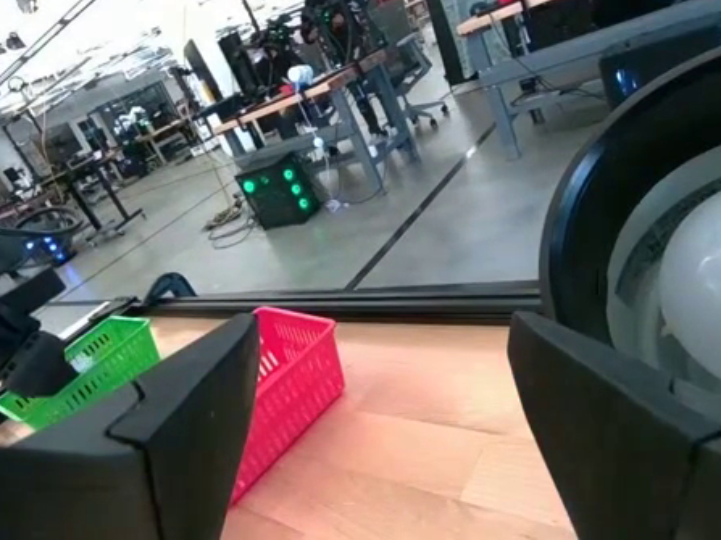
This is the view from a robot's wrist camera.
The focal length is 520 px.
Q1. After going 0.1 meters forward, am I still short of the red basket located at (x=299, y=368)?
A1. yep

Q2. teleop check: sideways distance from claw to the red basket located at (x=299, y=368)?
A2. left: 0.04 meters

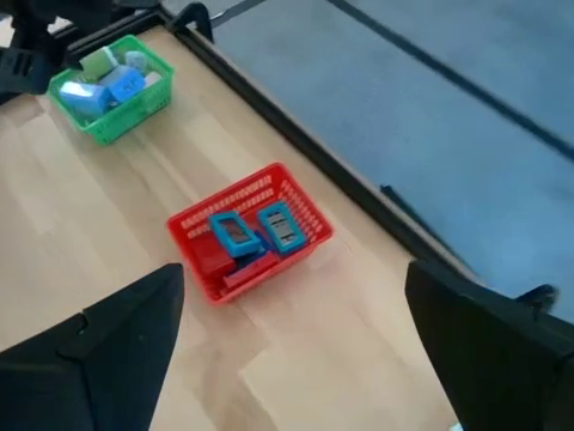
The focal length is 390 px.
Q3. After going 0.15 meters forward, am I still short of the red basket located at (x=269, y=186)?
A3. yep

